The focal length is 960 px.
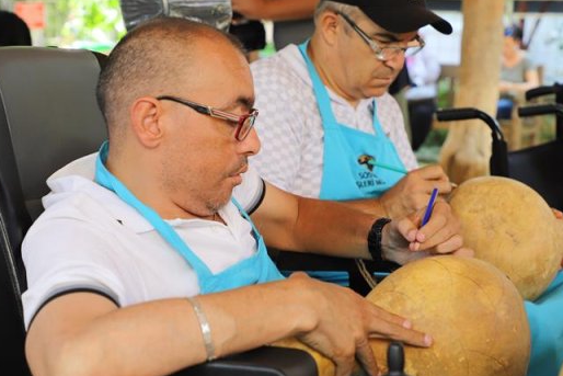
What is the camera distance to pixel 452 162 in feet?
21.7

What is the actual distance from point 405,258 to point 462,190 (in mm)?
213

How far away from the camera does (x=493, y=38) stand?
632cm

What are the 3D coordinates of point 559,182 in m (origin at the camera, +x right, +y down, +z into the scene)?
(0.98, -0.02, 3.36)

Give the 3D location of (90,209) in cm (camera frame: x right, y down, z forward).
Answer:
(-31, 4, 159)

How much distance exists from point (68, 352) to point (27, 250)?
317 mm

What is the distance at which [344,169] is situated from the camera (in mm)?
2545

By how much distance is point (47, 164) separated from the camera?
1796mm

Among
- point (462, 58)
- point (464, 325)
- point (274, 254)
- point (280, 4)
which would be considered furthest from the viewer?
point (462, 58)

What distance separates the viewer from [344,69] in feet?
8.53

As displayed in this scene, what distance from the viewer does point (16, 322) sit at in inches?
66.0

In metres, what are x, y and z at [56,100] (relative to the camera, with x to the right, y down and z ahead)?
(-0.43, -0.17, 1.86)

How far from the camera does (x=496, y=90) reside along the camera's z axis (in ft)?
21.2

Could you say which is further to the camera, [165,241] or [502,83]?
[502,83]

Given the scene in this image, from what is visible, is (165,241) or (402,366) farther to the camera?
(165,241)

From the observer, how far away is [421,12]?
8.13ft

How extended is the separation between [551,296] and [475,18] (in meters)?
4.64

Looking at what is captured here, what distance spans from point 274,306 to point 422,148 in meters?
8.48

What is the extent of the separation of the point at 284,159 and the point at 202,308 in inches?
45.6

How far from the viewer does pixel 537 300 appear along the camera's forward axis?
1.86m

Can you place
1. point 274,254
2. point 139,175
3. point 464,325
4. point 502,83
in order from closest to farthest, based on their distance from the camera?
point 464,325 → point 139,175 → point 274,254 → point 502,83

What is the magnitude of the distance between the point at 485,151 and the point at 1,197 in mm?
5276

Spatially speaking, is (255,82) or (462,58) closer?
(255,82)
